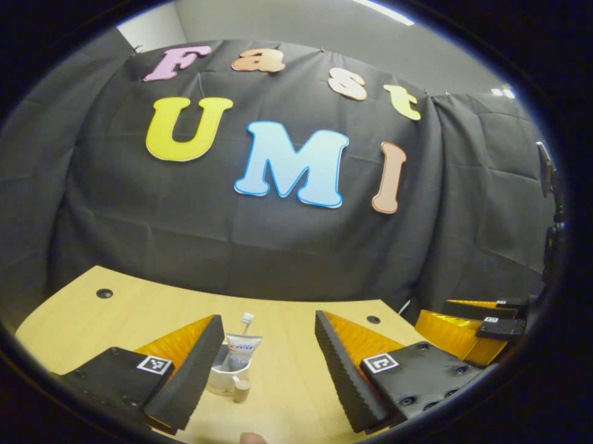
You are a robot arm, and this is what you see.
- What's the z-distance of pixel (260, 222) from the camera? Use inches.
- 29.7 inches
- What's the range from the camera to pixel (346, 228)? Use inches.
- 32.6 inches
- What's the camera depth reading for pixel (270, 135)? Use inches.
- 28.1 inches
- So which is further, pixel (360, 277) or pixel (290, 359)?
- pixel (360, 277)
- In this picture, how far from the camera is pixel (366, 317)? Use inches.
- 26.8 inches
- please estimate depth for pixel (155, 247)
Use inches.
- 25.9 inches
